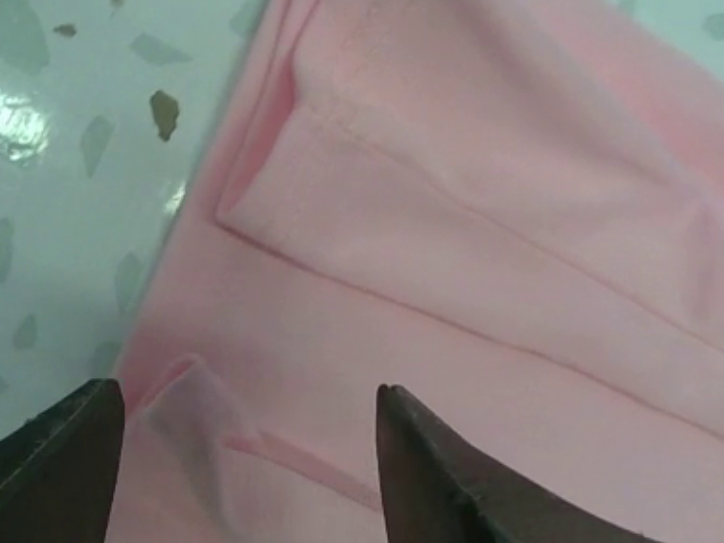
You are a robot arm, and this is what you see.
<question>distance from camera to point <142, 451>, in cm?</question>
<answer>Around 18.7 cm.</answer>
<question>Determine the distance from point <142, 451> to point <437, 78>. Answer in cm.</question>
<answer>Around 13.0 cm.</answer>
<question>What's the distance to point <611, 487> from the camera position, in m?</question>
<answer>Around 0.239 m.</answer>
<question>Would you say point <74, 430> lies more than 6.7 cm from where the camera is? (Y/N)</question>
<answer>Y.</answer>
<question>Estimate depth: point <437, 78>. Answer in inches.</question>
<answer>Around 8.3 in.</answer>
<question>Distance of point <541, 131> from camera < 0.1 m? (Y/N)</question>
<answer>N.</answer>
